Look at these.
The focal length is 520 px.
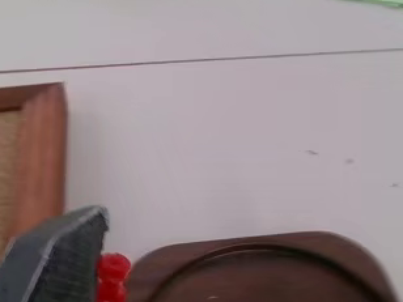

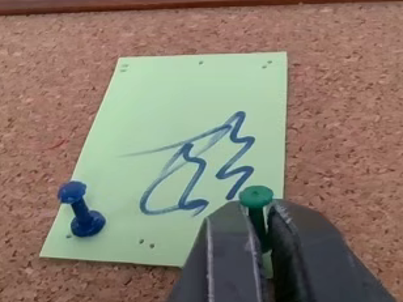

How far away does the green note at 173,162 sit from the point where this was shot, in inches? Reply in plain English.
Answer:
Approximately 5.2 in.
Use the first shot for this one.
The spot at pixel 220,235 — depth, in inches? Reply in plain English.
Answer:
7.8 in from the camera.
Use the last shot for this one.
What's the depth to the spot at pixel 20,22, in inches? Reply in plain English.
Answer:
Its depth is about 7.5 in.
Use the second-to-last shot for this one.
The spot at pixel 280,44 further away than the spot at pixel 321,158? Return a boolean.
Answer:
true
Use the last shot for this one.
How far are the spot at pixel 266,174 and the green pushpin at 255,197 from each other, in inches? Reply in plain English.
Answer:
That's roughly 0.8 in.
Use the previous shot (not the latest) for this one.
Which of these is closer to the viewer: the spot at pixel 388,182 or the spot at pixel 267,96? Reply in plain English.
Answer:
the spot at pixel 388,182
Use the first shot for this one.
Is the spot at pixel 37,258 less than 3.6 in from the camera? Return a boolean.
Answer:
true
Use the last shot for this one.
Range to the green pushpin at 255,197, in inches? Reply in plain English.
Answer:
I'd say 4.2 in.
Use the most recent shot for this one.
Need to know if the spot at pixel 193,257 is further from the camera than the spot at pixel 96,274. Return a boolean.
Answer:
false
